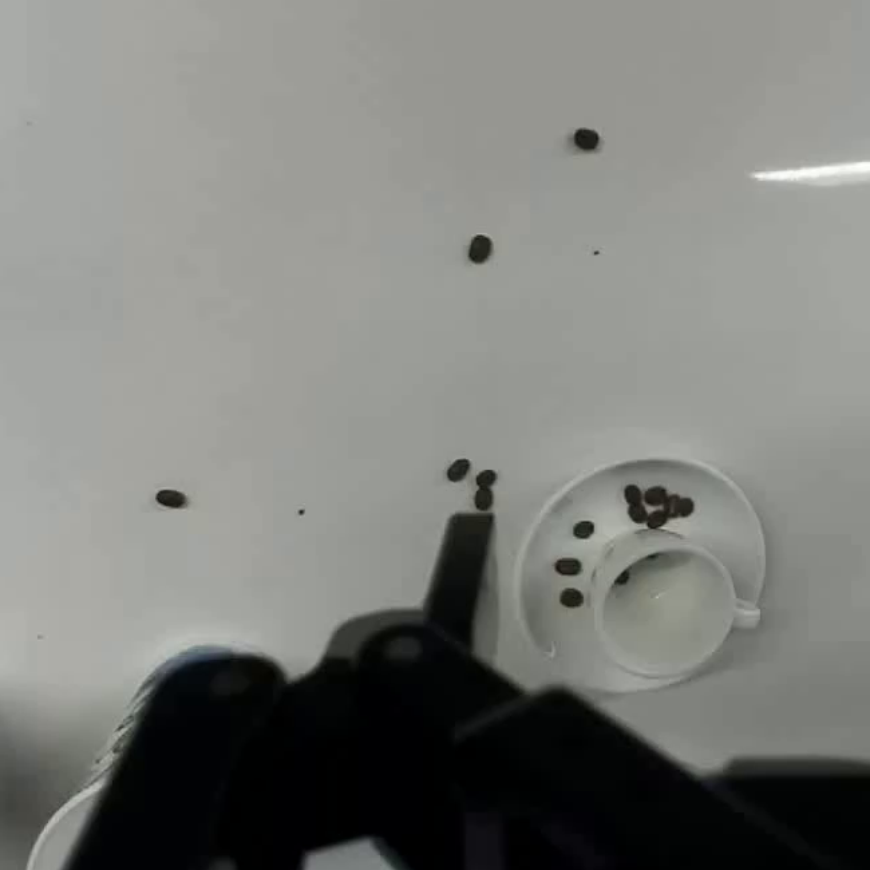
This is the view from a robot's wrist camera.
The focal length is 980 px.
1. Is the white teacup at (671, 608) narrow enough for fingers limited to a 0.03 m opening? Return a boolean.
False
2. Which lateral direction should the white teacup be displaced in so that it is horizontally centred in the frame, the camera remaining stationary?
Left
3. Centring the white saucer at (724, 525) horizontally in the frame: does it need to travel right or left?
Left
